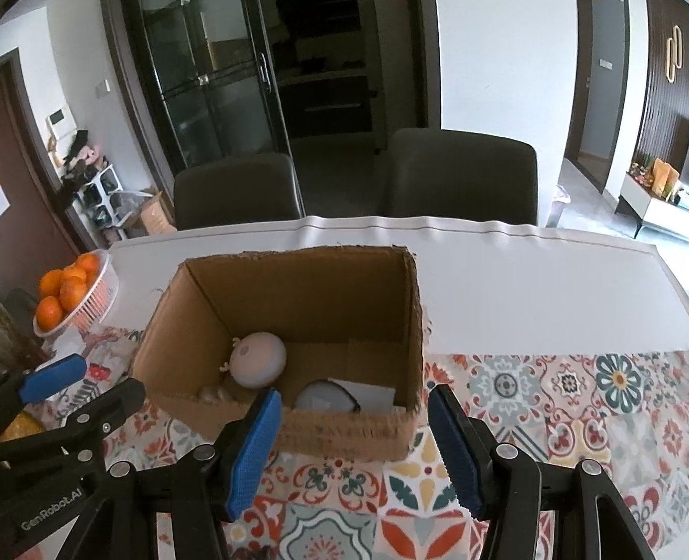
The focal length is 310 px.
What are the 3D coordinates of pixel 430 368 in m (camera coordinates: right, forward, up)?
(0.101, 0.338, -0.102)

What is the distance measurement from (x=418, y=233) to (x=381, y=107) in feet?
3.771

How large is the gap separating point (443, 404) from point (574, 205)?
8.596 ft

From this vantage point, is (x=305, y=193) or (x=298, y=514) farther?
(x=305, y=193)

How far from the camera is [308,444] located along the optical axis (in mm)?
233

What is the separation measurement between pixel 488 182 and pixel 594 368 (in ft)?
1.583

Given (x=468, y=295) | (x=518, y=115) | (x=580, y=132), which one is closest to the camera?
(x=468, y=295)

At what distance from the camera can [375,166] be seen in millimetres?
1638

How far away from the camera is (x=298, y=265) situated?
285 mm

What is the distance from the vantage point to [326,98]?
2.792 m

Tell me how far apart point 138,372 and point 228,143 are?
156.9 cm

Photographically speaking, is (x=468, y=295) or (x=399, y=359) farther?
(x=468, y=295)

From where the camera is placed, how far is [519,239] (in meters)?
0.488

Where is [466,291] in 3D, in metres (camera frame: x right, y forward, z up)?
(0.174, 0.415, -0.015)

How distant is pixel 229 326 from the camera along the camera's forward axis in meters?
0.370

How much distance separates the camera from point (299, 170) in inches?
101.19

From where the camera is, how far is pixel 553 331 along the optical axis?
1.122 ft
